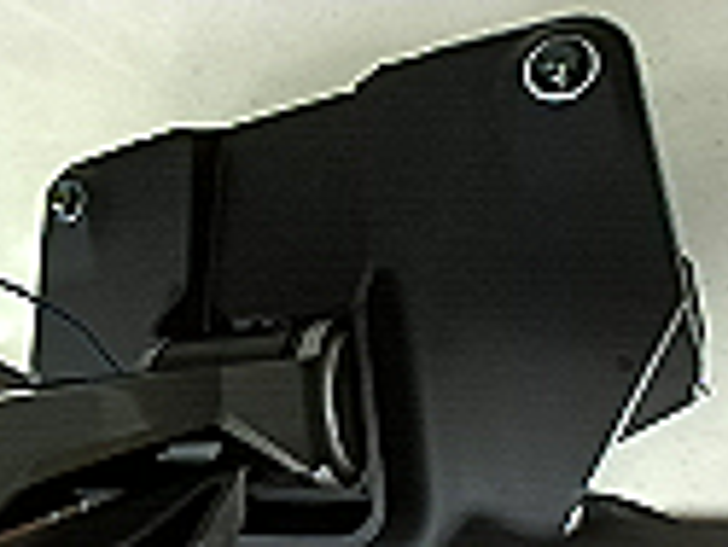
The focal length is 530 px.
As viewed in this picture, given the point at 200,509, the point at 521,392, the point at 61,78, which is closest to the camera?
the point at 200,509

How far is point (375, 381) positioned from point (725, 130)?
0.52 metres

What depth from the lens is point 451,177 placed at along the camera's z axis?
0.44m

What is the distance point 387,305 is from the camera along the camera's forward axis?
43.2 centimetres

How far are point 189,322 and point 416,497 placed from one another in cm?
27.3

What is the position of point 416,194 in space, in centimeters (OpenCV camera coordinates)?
(4.4, -6.6, 44.7)

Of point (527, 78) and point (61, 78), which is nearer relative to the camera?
point (527, 78)

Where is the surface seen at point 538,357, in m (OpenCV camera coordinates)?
(0.130, 0.063, 0.402)

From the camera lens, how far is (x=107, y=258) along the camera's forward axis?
568mm

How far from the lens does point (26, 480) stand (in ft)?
0.59

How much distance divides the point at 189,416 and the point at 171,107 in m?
0.78

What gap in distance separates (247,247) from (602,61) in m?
0.36

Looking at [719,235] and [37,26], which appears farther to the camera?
[37,26]

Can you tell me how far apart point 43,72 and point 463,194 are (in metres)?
0.99

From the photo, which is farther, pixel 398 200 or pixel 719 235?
pixel 719 235

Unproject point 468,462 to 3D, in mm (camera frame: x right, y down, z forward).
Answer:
(78, 142, 400)

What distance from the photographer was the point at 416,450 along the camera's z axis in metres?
0.41

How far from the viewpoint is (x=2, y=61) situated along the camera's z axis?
1.06 metres

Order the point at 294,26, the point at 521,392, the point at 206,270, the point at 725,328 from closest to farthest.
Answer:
the point at 521,392, the point at 206,270, the point at 725,328, the point at 294,26

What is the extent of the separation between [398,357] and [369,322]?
0.04 meters

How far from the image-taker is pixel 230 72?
0.87 meters

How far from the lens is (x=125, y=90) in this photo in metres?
0.94

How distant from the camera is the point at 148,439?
0.778ft
